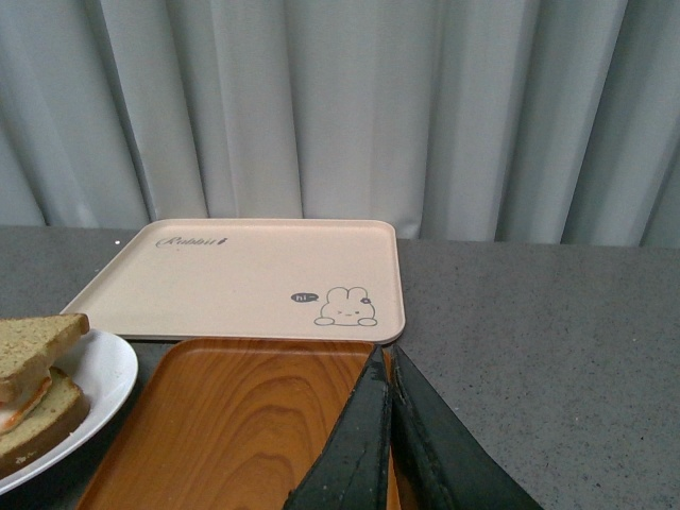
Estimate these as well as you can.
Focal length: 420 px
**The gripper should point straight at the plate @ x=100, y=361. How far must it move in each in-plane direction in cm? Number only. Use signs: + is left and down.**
(22.6, 20.0)

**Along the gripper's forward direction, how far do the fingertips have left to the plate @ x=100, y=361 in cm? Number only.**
20.6

